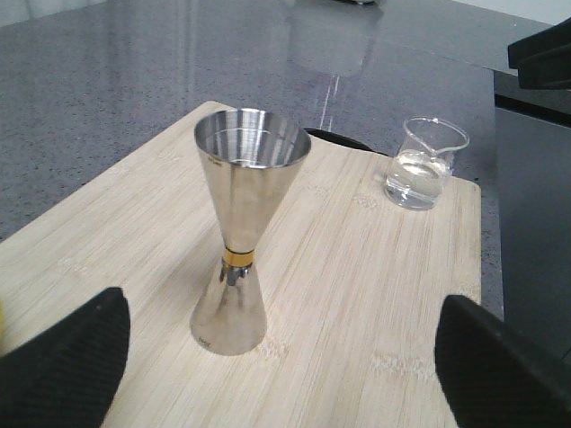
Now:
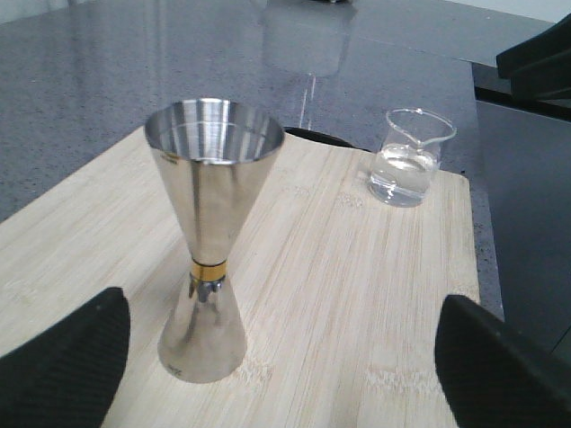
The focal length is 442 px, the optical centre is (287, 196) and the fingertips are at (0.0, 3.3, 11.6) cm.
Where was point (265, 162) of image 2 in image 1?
[293, 167]
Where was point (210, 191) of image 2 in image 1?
[246, 190]
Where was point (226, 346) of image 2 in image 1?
[249, 325]
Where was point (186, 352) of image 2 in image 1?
[215, 327]
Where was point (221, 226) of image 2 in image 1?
[252, 220]
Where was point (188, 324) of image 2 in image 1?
[218, 303]
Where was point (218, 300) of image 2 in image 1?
[244, 284]
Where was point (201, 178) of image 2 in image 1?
[239, 178]
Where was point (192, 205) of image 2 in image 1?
[229, 201]
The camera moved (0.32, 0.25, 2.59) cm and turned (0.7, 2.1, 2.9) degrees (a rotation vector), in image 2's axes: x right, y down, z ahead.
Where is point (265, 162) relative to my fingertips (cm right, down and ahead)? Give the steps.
Same point in image 1: (293, 167)
Lens distortion: small
With the camera's turn undone = (293, 167) rotated by (-0.7, -2.1, -2.9) degrees = (275, 173)
Parallax in y = 173 − 162 = 11 px
Pixels from centre = 173 − 196 = -23 px
Depth = (focal length × move down − pixels from centre × move ahead) / parallax = (442 × 0.25 − (-23) × 2.59) / 11 = (110.5 − (-59.57)) / 11 = 170.07 / 11 = 15.5 cm
Right of the camera = (x − centre x) × depth / focal length = (265 − 287) × 15.5 / 442 = -0.8 cm
Down from the camera = (y − centre y) × depth / focal length = (162 − 196) × 15.5 / 442 = -1.2 cm
Offset = (right, down, depth) − fingertips = (-0.8, -1.2, 15.5) − (0.0, 3.3, 11.6) = (-0.8, -4.5, 3.9) cm
Between the fingers? no
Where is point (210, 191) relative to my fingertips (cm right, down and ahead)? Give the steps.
Same point in image 1: (246, 190)
Lens distortion: small
With the camera's turn undone = (246, 190) rotated by (-0.7, -2.1, -2.9) degrees = (229, 198)
Parallax in x = 229 − 210 = 19 px
Pixels from centre = 229 − 287 = -58 px
Depth = (focal length × move right − pixels from centre × move ahead) / parallax = (442 × 0.32 − (-58) × 2.59) / 19 = (141.44 − (-150.22)) / 19 = 291.66 / 19 = 15.4 cm
Right of the camera = (x − centre x) × depth / focal length = (210 − 287) × 15.4 / 442 = -2.7 cm
Down from the camera = (y − centre y) × depth / focal length = (191 − 196) × 15.4 / 442 = -0.2 cm
Offset = (right, down, depth) − fingertips = (-2.7, -0.2, 15.4) − (0.0, 3.3, 11.6) = (-2.7, -3.5, 3.8) cm
Between the fingers? no
